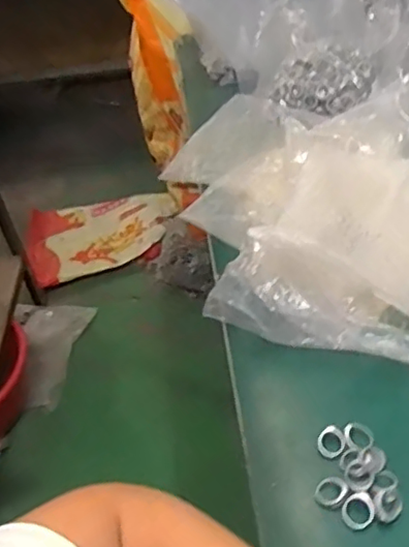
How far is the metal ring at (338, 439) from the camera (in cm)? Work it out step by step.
Edge pixels: (331, 424), (331, 459)
Physical size ≈ 3.3 cm
Size in pixels = 459 - 424 = 35 px
Focal length ≈ 610 px
Depth = focal length × physical size / size in pixels = 610 × 3.3 / 35 = 57.5 cm
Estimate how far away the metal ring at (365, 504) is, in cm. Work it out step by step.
Edge pixels: (358, 492), (358, 531)
Physical size ≈ 3.3 cm
Size in pixels = 531 - 492 = 39 px
Depth = focal length × physical size / size in pixels = 610 × 3.3 / 39 = 51.6 cm
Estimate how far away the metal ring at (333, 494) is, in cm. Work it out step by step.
Edge pixels: (314, 492), (348, 492)
Physical size ≈ 3.1 cm
Size in pixels = 348 - 314 = 34 px
Depth = focal length × physical size / size in pixels = 610 × 3.1 / 34 = 55.6 cm
